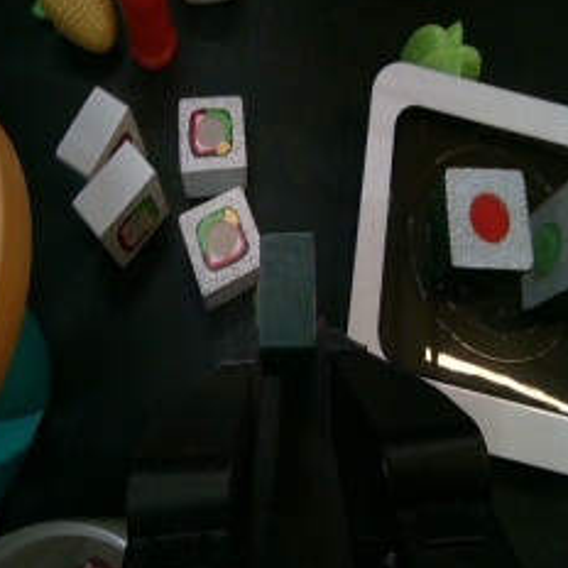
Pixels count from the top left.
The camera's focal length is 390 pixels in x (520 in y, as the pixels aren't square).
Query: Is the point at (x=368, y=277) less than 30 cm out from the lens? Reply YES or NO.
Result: YES.
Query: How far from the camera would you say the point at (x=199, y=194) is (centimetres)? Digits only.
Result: 23
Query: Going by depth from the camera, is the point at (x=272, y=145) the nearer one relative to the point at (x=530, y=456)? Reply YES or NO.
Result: NO.
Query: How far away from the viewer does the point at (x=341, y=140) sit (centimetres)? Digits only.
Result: 24
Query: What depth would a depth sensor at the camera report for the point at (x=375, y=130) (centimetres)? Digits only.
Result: 21
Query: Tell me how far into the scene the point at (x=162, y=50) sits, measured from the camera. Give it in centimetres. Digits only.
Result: 25
